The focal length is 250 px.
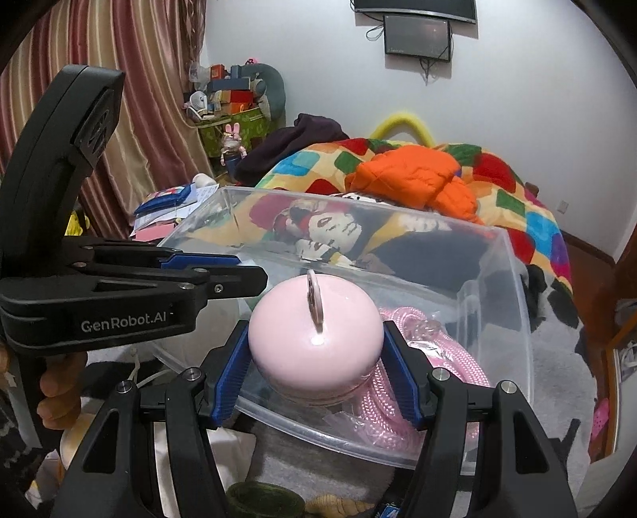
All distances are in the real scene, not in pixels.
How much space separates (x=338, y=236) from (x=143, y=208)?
2.533 feet

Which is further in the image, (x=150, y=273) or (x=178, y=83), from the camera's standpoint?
(x=178, y=83)

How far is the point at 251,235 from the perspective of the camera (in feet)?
0.813

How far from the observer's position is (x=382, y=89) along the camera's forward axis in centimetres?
124.0

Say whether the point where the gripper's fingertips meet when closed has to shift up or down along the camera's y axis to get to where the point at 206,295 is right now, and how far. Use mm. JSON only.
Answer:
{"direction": "up", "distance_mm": 22}

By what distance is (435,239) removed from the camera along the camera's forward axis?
6.81 inches

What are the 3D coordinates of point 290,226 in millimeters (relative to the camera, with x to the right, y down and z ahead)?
(-21, -34, 220)

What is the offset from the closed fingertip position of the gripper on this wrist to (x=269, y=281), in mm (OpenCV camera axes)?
(-42, -20, 99)

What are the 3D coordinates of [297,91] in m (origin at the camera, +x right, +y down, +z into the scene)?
(-0.113, -1.248, 1.464)

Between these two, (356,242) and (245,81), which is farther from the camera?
(245,81)

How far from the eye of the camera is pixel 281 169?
0.723 metres

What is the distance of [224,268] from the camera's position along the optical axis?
12.9 centimetres

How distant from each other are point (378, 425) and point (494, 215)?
0.596 metres

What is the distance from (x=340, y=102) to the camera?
1.416 m

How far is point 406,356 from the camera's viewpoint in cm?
8.5

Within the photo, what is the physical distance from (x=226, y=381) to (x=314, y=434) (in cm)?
3.9

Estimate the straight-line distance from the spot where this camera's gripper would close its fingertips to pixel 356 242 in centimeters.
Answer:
10.0

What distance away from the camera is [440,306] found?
191 mm

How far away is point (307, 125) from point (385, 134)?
91.8cm

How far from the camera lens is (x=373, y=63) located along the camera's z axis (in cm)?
113.2

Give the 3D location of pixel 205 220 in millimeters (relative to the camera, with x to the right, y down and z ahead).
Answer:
(-99, -40, 207)

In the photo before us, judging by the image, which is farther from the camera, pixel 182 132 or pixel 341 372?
pixel 182 132

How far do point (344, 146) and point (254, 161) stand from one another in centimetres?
33.3

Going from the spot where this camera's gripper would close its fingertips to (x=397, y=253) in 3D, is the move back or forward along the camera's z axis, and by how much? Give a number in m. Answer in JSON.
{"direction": "forward", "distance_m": 0.068}

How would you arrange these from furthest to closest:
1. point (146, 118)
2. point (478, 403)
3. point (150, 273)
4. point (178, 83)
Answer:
point (178, 83)
point (146, 118)
point (150, 273)
point (478, 403)

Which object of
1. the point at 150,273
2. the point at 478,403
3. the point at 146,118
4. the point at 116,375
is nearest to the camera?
the point at 478,403

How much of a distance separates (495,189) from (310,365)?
724 mm
